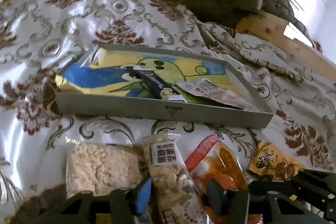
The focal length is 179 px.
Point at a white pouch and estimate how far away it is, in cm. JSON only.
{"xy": [214, 94], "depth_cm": 33.0}
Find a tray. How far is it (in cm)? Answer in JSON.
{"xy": [163, 112], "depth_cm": 24.5}
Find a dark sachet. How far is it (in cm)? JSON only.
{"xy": [156, 83], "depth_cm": 31.2}
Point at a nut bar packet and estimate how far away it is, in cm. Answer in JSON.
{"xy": [175, 188], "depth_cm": 14.9}
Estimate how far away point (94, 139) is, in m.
0.20
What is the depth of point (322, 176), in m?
0.15
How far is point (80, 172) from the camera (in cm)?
13.6
